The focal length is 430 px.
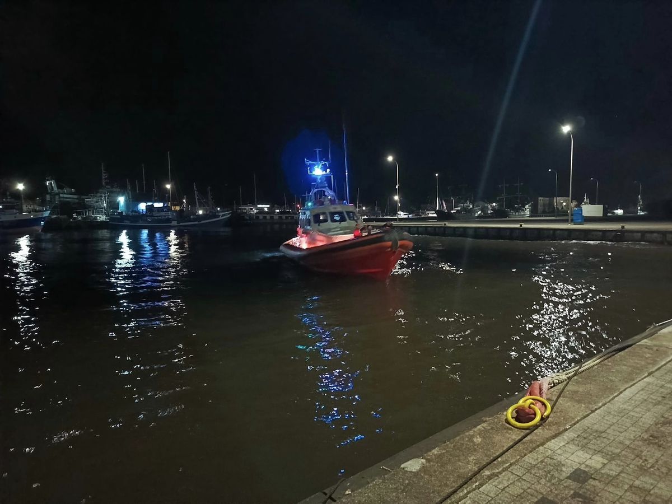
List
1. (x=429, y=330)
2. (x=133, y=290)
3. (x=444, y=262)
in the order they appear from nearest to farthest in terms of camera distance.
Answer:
(x=429, y=330) → (x=133, y=290) → (x=444, y=262)

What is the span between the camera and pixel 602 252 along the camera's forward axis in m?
22.7

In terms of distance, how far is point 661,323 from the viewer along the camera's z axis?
755 cm

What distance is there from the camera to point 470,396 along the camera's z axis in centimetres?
591

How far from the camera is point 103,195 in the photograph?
75625 millimetres

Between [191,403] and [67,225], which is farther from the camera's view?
[67,225]

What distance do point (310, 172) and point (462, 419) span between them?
18.6 meters

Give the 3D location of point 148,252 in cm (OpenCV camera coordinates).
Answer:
(-1320, 6, 3047)

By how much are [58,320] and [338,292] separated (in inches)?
310

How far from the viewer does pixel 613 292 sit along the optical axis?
12586mm

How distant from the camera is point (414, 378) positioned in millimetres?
6645

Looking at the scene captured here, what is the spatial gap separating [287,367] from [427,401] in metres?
2.56

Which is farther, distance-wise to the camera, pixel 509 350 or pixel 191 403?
pixel 509 350

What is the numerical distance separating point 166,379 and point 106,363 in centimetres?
163

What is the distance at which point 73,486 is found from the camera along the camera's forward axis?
4297 millimetres

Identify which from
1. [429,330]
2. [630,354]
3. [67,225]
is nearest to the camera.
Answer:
[630,354]

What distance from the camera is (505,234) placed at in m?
33.8

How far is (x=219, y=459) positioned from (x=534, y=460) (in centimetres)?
316

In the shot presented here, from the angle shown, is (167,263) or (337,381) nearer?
(337,381)

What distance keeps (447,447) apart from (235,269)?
18.6 meters

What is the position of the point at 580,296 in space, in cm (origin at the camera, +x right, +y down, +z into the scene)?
(693, 126, 1227)

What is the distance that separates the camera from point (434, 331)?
9.23 m

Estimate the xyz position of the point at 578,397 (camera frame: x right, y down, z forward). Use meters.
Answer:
(2.37, 1.42, 4.23)
